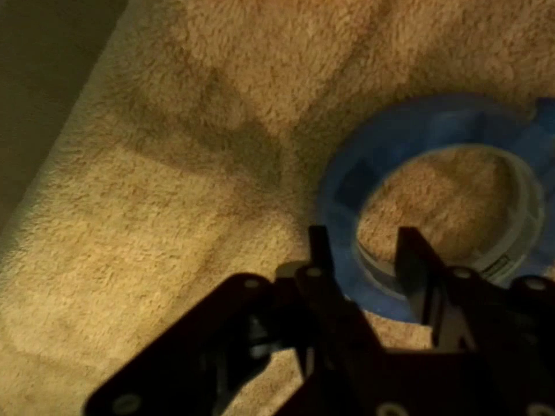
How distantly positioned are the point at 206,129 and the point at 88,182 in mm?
62

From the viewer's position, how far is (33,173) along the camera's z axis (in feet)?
3.51

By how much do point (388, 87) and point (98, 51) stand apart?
0.90 metres

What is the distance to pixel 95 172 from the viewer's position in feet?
0.64

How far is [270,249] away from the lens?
0.708 feet

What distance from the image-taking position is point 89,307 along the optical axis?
0.23 m

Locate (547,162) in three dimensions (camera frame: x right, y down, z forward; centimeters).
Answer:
(10.8, -1.8, 16.8)

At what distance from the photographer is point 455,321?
0.342 feet

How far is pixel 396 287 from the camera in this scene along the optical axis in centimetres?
20.3

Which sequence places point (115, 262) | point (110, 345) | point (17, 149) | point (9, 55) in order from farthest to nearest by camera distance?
point (17, 149) > point (9, 55) > point (110, 345) > point (115, 262)

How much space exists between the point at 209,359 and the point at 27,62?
104.9 cm

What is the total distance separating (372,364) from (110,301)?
0.19 metres

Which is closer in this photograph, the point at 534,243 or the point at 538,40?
the point at 538,40

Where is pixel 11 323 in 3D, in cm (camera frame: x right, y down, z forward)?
(-14.9, 6.5, 24.0)

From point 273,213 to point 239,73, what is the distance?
67mm

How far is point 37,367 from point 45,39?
86.2 centimetres

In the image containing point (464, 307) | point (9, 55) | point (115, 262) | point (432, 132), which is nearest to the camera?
point (464, 307)

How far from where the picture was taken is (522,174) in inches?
7.09

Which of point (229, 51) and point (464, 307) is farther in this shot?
point (229, 51)

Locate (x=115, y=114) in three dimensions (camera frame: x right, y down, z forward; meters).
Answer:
(-0.069, -0.040, 0.183)

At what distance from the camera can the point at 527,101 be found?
0.586 ft

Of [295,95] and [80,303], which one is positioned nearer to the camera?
[295,95]

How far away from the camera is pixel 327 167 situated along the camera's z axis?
0.19m
